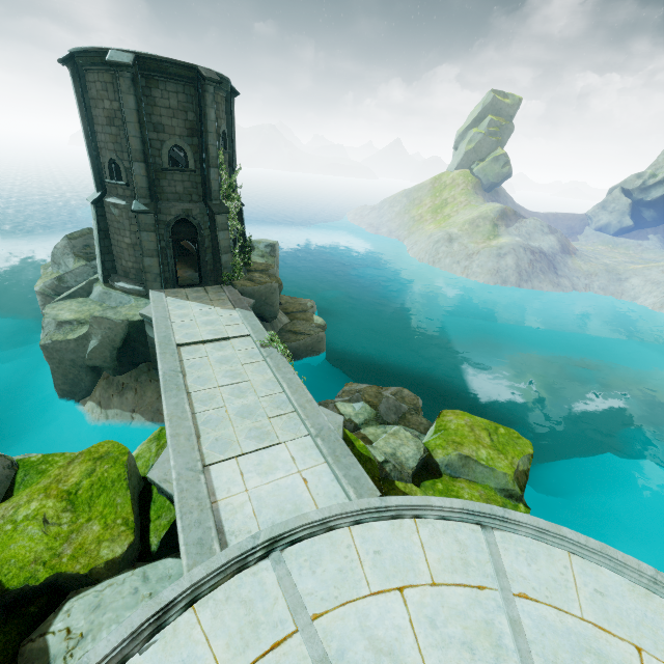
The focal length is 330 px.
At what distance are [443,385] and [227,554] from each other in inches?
1238

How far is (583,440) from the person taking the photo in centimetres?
2516

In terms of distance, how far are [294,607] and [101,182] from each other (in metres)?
19.1

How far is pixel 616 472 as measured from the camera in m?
17.5

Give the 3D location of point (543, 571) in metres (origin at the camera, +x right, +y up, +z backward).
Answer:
(4.18, -4.74, -6.58)

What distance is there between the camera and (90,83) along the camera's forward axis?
1427 cm

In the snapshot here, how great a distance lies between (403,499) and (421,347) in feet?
101

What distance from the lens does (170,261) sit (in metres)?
17.1

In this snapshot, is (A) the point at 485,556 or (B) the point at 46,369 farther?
(B) the point at 46,369

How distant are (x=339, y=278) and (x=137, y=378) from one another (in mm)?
40641

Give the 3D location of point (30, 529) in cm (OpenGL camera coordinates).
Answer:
(-590, -387, -650)

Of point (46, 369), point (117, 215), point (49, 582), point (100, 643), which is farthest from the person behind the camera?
point (46, 369)

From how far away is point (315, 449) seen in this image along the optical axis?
29.2 ft

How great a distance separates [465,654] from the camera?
533 centimetres

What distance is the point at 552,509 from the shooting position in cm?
1497

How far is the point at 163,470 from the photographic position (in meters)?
7.65

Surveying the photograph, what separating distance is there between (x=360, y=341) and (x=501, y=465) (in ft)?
89.3

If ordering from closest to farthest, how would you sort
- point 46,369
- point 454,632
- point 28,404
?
1. point 454,632
2. point 28,404
3. point 46,369

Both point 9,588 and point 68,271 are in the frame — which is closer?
point 9,588

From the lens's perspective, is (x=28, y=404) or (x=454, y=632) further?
(x=28, y=404)

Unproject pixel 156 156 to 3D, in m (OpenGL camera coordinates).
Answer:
(-8.01, 8.01, -15.12)

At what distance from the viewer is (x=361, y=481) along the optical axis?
785 cm

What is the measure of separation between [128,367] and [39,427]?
18.8ft
